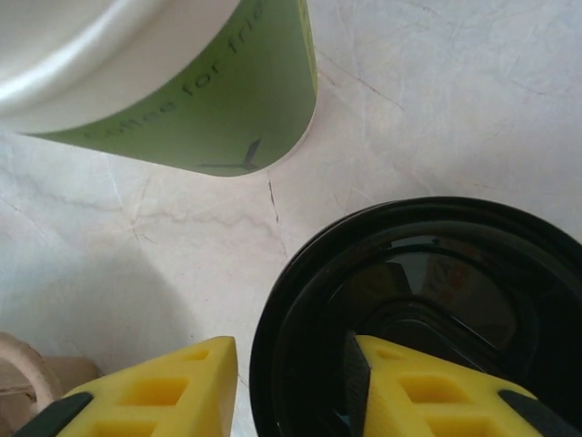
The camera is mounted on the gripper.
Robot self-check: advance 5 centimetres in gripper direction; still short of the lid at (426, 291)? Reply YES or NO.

NO

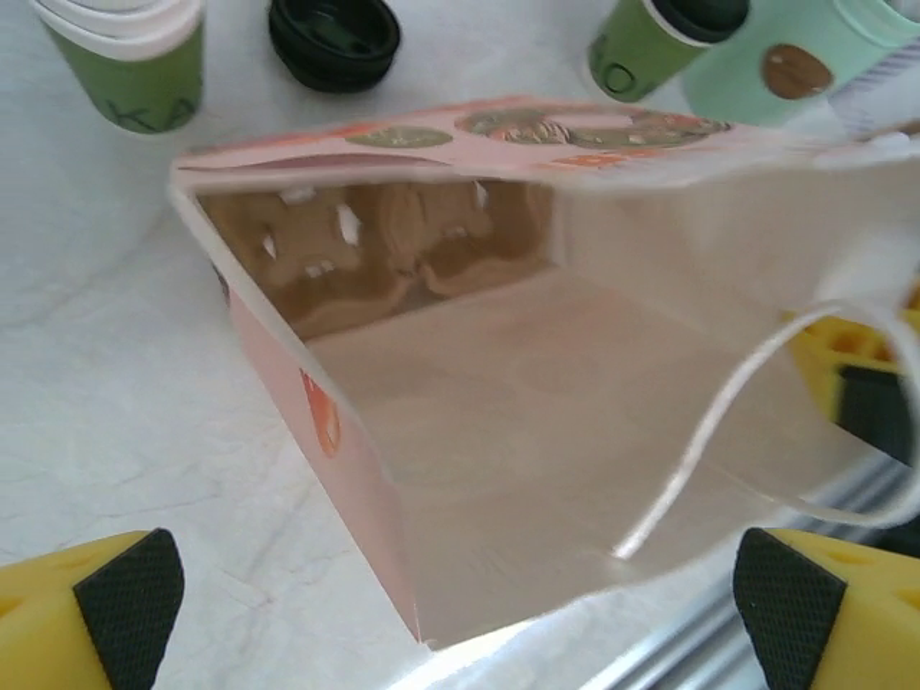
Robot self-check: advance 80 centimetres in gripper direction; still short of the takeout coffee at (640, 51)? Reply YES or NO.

NO

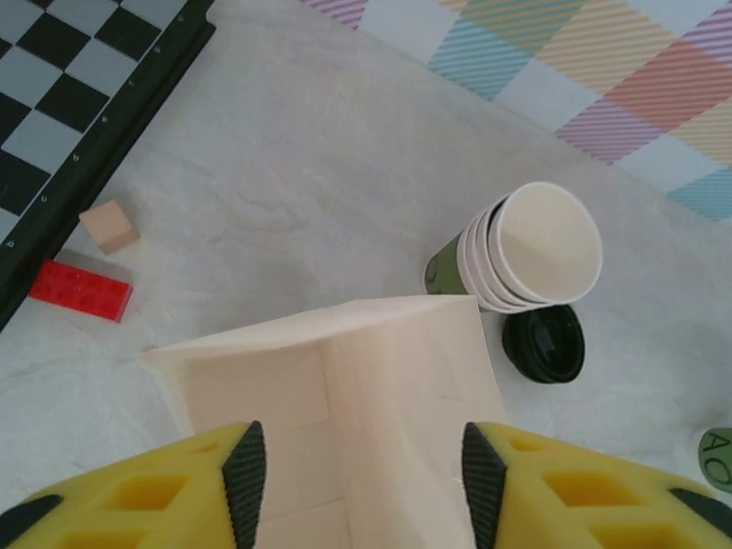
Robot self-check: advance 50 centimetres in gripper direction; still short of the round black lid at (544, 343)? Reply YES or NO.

NO

